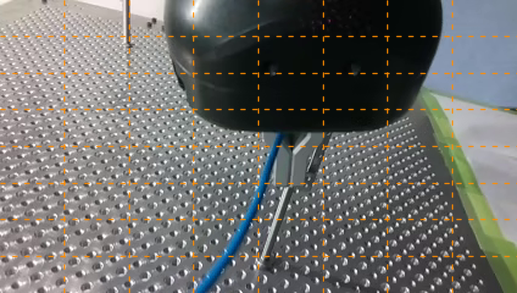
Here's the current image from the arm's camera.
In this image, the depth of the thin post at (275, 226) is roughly 0.32m.
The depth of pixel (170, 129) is 0.49m.
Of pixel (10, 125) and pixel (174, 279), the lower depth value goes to pixel (174, 279).
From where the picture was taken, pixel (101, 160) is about 0.42m away.
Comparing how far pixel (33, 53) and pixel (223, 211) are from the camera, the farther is pixel (33, 53).
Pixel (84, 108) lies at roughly 0.49m from the camera.
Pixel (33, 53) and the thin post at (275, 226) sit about 0.49m from each other.
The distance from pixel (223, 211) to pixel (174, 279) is 0.09m.
